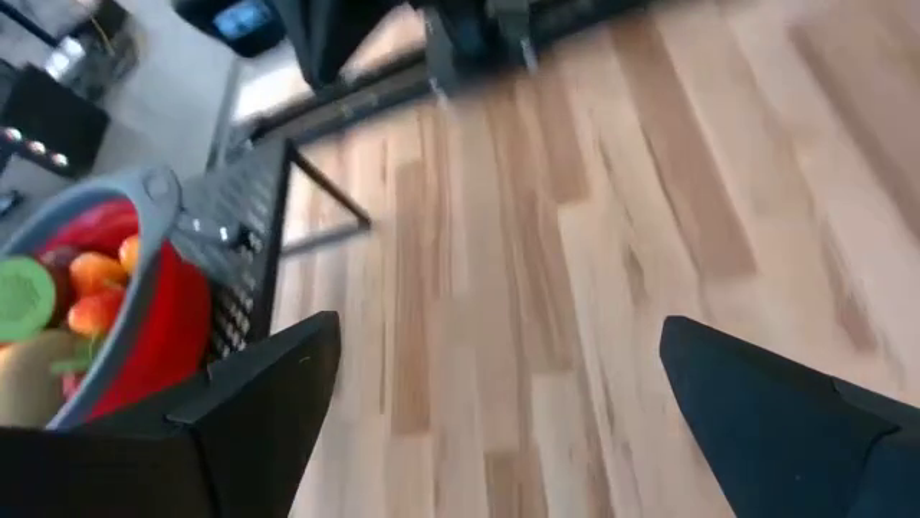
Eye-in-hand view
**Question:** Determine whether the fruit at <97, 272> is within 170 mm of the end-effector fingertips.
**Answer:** nope

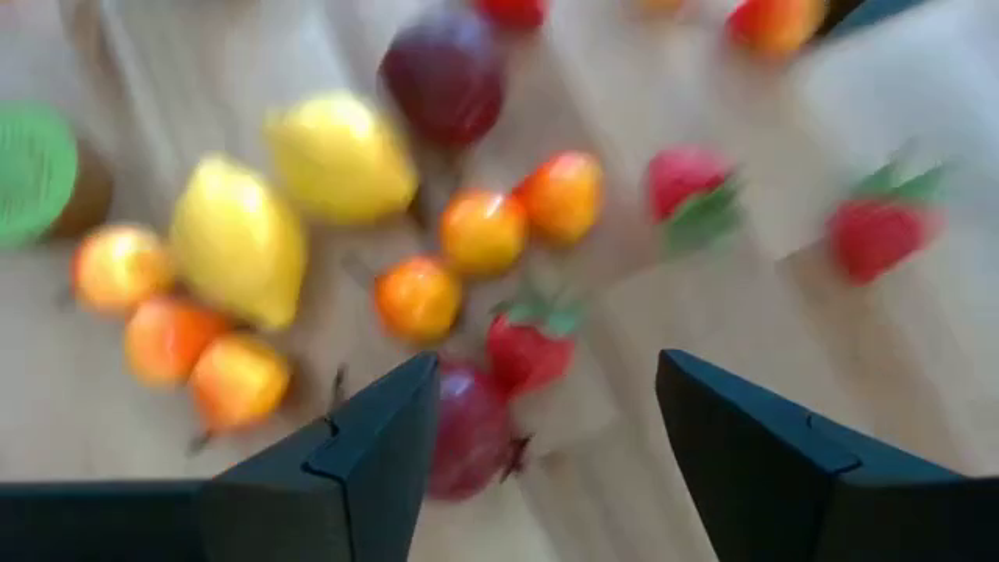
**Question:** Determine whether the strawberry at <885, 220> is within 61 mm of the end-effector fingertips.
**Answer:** nope

